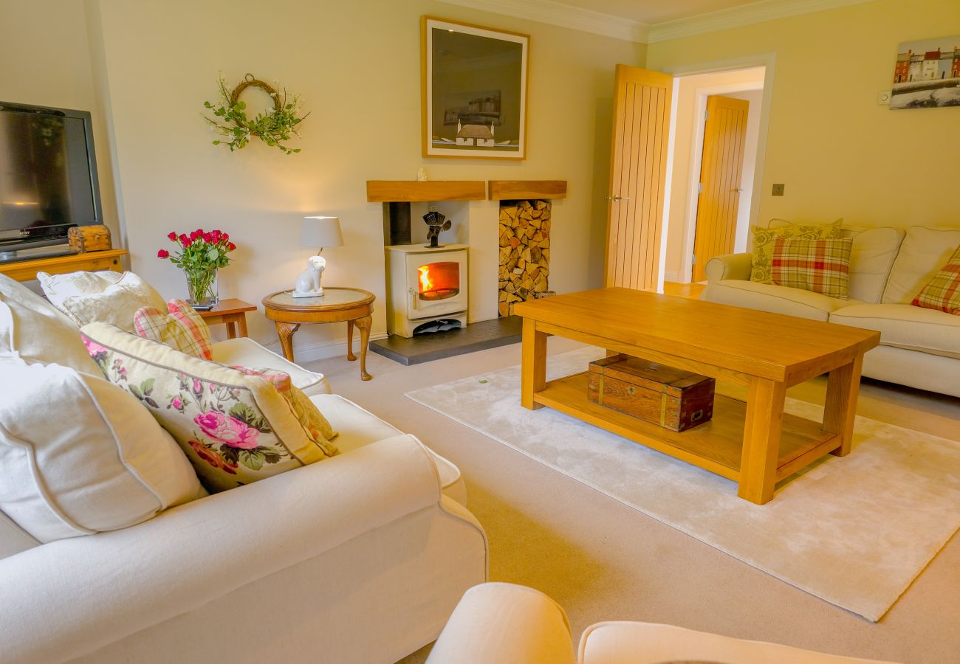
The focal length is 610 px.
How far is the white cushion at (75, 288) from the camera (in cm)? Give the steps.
Opposite edges: (36, 278), (123, 275)
Actual span ≈ 33.3 cm
Span in the image = √((123 - 36)² + (278 - 275)²) = 87 px
Depth = focal length · actual span / span in the image = 610 · 33.3 / 87 = 233.5 cm
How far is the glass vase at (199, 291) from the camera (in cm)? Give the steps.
Opposite edges: (203, 268), (203, 310)
Actual span ≈ 23.4 cm
Span in the image = 310 - 268 = 42 px
Depth = focal length · actual span / span in the image = 610 · 23.4 / 42 = 339.9 cm
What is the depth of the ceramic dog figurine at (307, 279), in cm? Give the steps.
Opposite edges: (313, 255), (312, 297)
Actual span ≈ 25.4 cm
Span in the image = √((313 - 312)² + (297 - 255)²) = 42 px
Depth = focal length · actual span / span in the image = 610 · 25.4 / 42 = 368.9 cm
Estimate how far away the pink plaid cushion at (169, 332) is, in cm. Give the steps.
Opposite edges: (133, 317), (212, 347)
Actual span ≈ 29.4 cm
Span in the image = √((212 - 133)² + (347 - 317)²) = 85 px
Depth = focal length · actual span / span in the image = 610 · 29.4 / 85 = 211.0 cm
